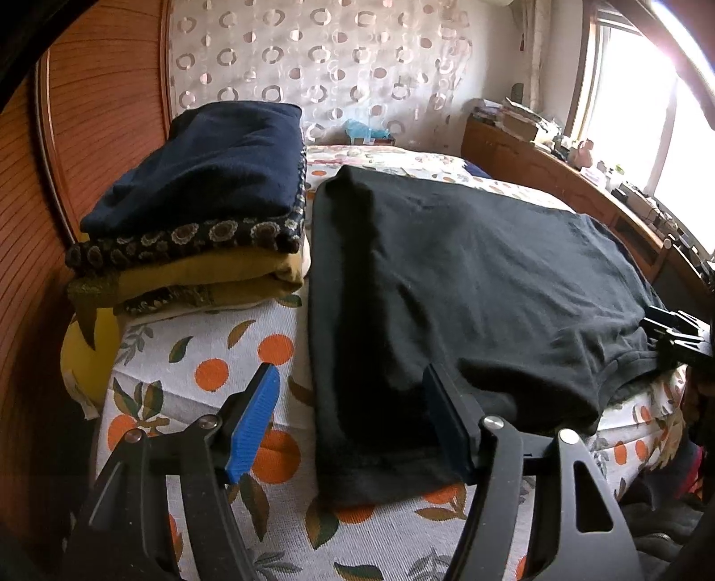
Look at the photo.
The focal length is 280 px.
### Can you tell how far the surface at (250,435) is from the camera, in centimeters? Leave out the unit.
7.9

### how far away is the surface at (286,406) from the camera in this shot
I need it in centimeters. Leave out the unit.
12.4

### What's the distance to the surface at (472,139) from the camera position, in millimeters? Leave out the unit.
1782

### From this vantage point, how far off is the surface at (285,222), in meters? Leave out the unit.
0.141

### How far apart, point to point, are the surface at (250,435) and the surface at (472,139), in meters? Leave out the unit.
2.390

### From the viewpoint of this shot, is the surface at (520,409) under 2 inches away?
no

